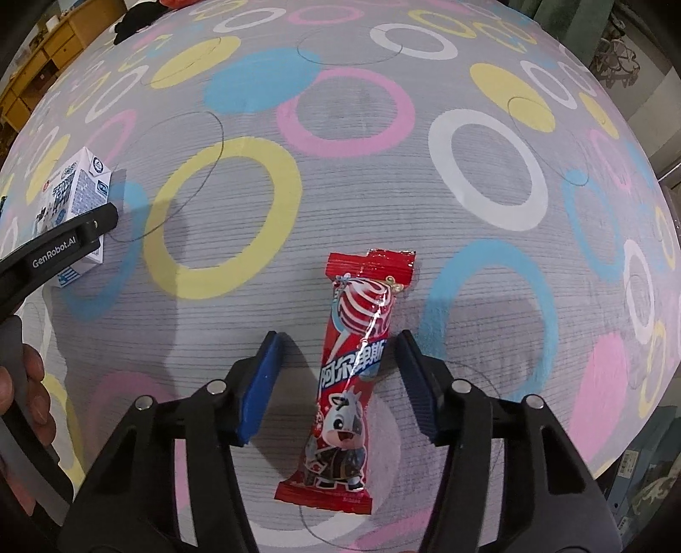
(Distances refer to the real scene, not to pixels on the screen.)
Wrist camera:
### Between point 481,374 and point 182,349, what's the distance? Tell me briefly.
approx 15.2 centimeters

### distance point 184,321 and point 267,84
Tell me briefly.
Looks like 18.4 centimeters.

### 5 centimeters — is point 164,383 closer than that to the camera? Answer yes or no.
No

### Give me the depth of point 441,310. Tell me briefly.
It's roughly 12.3 centimeters from the lens.

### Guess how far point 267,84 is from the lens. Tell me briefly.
The camera is 16.4 centimeters from point 267,84.

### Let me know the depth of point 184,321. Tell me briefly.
Looks like 11.6 centimeters.

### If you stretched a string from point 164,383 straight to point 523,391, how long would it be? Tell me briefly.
19.5 centimeters or so.

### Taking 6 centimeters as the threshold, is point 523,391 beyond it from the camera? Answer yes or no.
Yes

